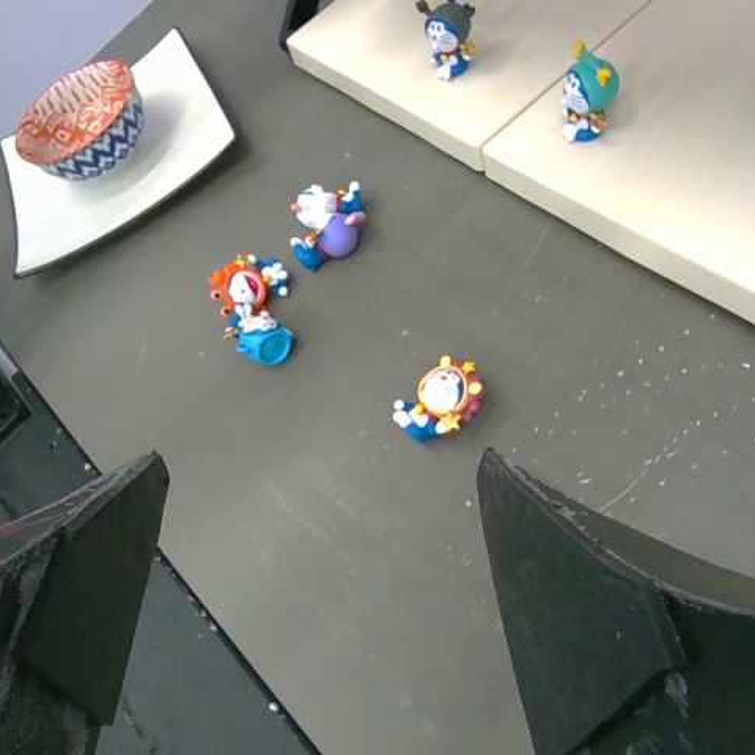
How long is the sun-faced toy seen at (450, 392) at its longest point, in centimeters? -> 4.8 cm
In the real world, how wide is the sun-faced toy seen at (450, 392), in centimeters? -> 3.2 cm
What's the as-the-crow-flies distance from the orange patterned bowl seen at (73, 109) to the sun-faced toy seen at (450, 392), in centimeters? -> 45.5 cm
